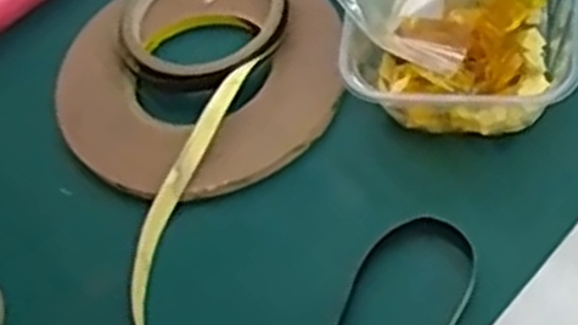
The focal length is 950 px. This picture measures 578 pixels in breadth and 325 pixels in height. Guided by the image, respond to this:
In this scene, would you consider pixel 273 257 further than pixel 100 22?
No

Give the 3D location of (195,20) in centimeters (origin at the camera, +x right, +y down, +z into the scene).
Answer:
(-5.2, -8.0, 54.3)

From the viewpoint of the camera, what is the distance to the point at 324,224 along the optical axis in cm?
46.6

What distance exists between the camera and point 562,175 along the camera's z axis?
44.3 centimetres

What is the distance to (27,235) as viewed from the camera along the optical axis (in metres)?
0.483

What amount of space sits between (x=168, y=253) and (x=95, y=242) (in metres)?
0.036

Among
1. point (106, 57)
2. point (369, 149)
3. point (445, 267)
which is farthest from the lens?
point (106, 57)

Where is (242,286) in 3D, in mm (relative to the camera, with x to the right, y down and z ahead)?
(-21, 59, 455)

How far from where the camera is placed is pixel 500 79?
452 mm

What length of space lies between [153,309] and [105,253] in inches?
1.65

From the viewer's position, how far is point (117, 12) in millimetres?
548

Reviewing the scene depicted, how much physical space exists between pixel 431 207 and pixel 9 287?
0.669ft

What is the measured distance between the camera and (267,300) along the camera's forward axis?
0.448 m

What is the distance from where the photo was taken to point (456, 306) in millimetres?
414

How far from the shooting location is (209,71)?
504mm

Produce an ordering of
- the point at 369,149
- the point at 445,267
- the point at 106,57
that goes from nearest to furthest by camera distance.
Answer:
1. the point at 445,267
2. the point at 369,149
3. the point at 106,57

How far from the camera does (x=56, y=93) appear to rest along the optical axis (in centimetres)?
52.3

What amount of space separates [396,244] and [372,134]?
0.228 feet

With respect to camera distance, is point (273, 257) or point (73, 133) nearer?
point (273, 257)

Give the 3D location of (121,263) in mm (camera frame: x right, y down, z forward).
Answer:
(-77, 47, 457)

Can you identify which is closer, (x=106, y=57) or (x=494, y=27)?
(x=494, y=27)

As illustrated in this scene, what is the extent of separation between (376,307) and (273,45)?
15.9 centimetres

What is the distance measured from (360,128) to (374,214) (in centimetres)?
4.9
